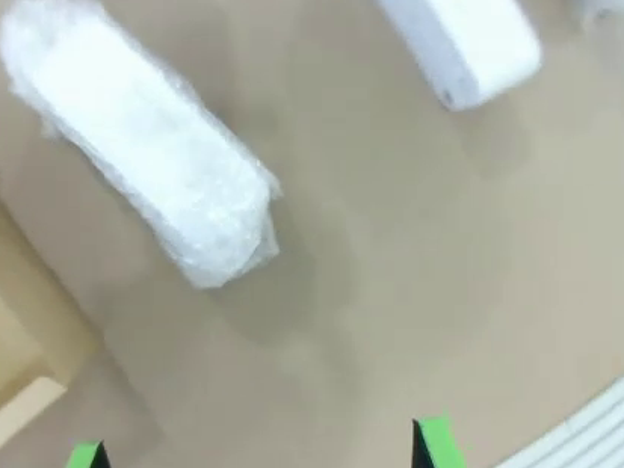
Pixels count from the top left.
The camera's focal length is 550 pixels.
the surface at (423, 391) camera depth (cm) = 36.9
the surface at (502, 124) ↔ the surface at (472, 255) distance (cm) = 9.2
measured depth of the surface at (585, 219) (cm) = 37.5
